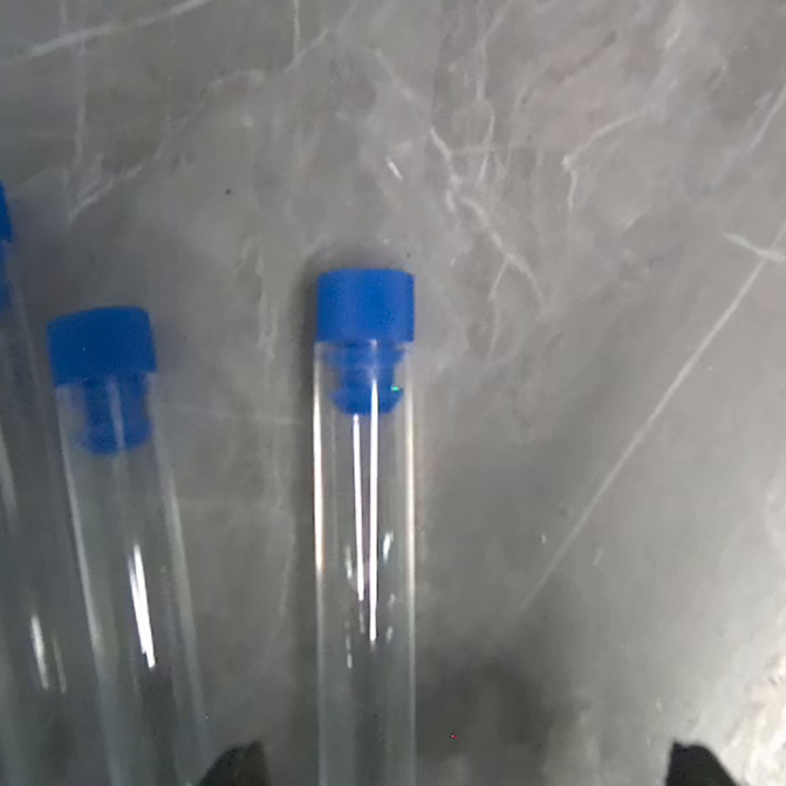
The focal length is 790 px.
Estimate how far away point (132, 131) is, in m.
0.13
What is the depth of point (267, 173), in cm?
13.2
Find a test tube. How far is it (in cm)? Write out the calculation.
Location: (363, 320)
Opposite edges: (316, 655), (413, 654)
Apparent span = √((413 − 316)² + (655 − 654)²) = 97 px
Actual span ≈ 1.6 cm
Depth = focal length × actual span / apparent span = 790 × 1.6 / 97 = 13.0 cm
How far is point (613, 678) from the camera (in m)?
0.12
